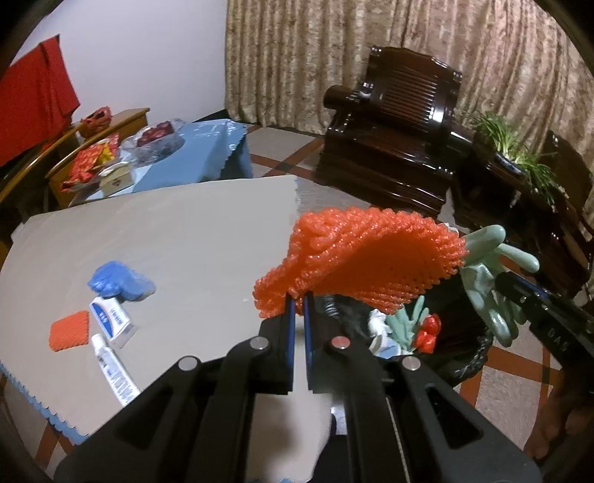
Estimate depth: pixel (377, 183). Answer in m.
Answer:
Estimated at 1.227 m.
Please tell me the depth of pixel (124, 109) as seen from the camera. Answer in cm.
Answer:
It's about 119.3 cm away.
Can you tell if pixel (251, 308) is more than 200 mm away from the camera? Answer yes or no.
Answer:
yes
